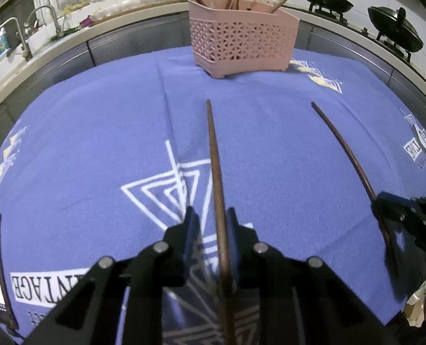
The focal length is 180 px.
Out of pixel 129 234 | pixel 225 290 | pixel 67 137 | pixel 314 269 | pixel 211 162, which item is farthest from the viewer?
pixel 67 137

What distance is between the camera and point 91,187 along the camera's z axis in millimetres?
136

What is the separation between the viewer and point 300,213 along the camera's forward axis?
12.9 centimetres

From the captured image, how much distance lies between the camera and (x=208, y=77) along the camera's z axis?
0.234 metres

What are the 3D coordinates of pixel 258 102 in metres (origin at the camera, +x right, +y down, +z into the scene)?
(0.055, -0.084, 0.202)

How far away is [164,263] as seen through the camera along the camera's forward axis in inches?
2.83

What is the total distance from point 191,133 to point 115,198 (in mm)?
91

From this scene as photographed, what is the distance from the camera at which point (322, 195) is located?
0.138 metres

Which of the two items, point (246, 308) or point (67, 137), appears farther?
point (67, 137)

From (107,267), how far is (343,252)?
0.536ft

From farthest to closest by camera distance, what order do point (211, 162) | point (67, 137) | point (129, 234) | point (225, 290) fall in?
1. point (67, 137)
2. point (211, 162)
3. point (129, 234)
4. point (225, 290)

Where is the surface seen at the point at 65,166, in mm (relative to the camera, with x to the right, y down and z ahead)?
(-159, -6, 147)

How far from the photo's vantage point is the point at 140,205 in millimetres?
130

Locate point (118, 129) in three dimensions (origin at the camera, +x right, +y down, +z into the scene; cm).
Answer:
(-10.3, -4.7, 17.4)

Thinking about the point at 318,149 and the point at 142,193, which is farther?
the point at 318,149

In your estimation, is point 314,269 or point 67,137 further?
point 67,137

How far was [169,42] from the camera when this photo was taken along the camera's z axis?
558 millimetres

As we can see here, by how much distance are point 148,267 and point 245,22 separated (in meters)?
0.265

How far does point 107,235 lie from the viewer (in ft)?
0.378

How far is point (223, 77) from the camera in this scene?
234mm

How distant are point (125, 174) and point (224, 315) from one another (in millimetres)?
133

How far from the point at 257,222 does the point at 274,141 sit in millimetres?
83

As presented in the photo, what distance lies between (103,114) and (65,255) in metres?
0.171
